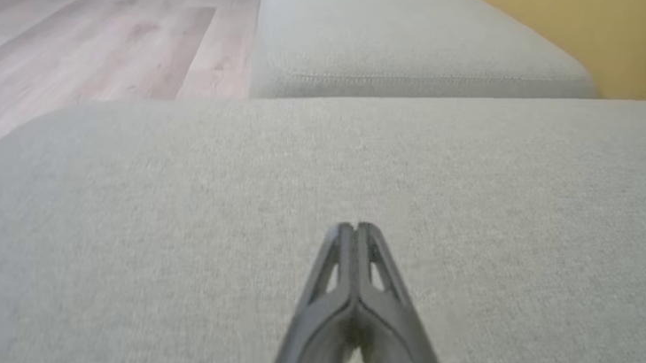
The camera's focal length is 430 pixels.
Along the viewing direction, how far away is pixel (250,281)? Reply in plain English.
It's about 0.239 metres away.
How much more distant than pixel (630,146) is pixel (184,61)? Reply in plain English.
Roughly 1.256 metres farther from the camera.
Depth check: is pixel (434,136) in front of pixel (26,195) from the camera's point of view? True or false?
False
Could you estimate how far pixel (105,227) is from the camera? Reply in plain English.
Close to 0.278 metres.
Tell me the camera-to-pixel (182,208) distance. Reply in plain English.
I'd estimate 0.291 metres.
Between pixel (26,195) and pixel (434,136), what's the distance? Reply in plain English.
That's roughly 0.317 metres.
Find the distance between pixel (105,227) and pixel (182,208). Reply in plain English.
Roughly 0.048 metres.
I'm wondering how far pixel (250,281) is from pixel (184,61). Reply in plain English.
It's about 1.538 metres.
